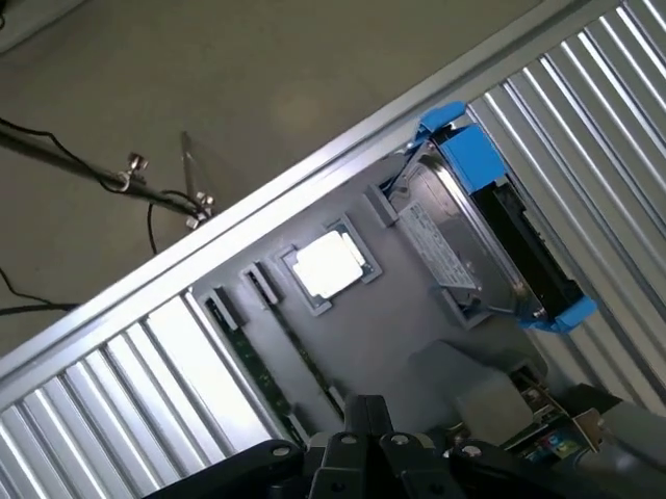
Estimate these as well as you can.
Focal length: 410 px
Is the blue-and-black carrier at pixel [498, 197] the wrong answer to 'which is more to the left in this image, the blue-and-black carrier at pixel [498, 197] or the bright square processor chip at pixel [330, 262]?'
Yes
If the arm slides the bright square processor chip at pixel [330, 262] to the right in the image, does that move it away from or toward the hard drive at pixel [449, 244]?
Toward
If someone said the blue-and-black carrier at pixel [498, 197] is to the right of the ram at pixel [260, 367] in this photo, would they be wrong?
No
